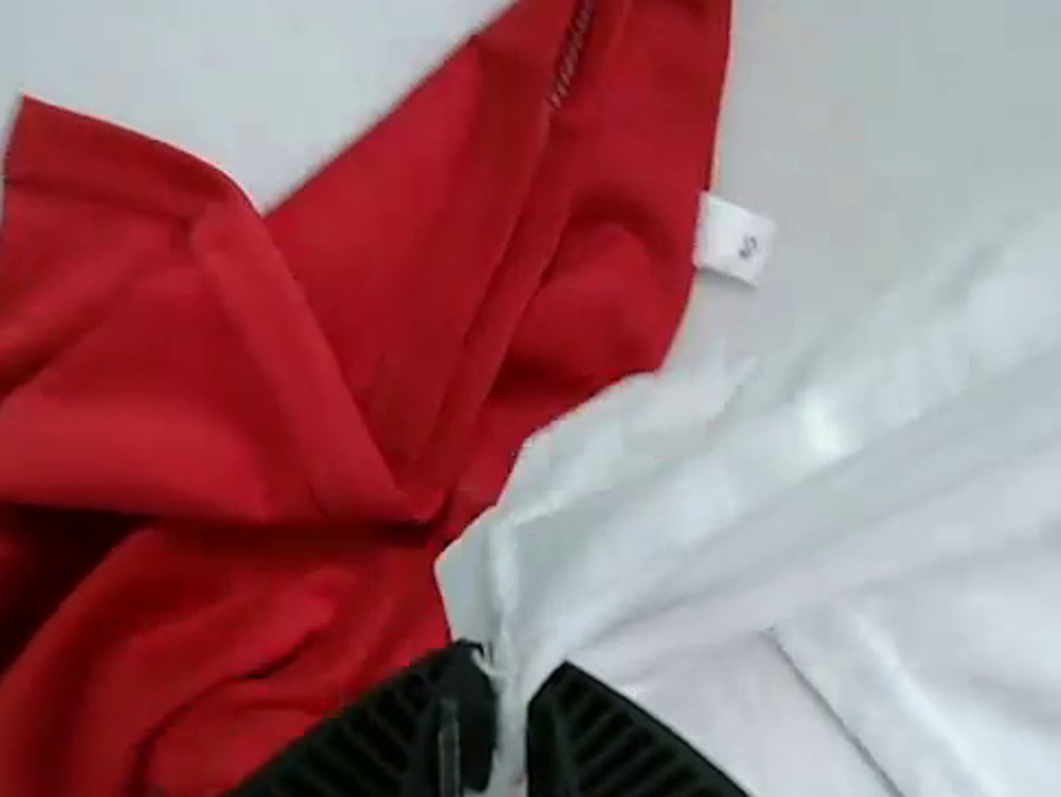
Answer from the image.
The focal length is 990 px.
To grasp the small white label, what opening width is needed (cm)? 1.6 centimeters
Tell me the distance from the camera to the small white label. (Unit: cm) 21.1 centimeters
